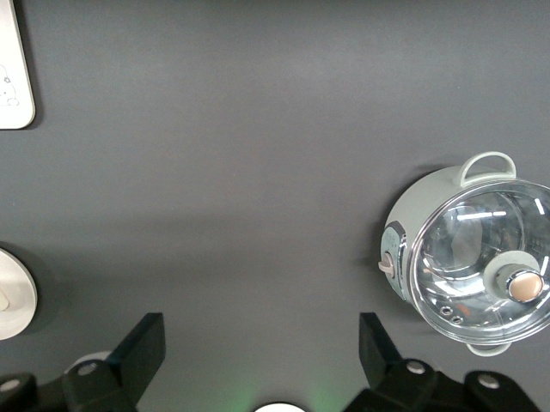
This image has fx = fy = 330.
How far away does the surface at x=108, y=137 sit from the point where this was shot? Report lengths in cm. about 54.3 cm
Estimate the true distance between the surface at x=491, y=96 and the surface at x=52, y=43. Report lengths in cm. about 68.7 cm
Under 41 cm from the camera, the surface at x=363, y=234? no
